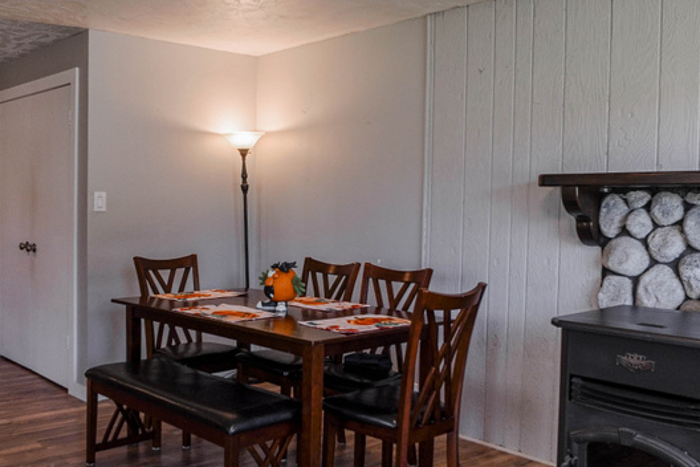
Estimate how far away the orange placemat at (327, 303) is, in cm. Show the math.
Edge pixels: (287, 302), (366, 305)
Real size ≈ 36.3 cm
Apparent size = √((366 - 287)² + (305 - 302)²) = 79 px
Focal length ≈ 760 px
Depth = focal length × real size / apparent size = 760 × 36.3 / 79 = 349.2 cm
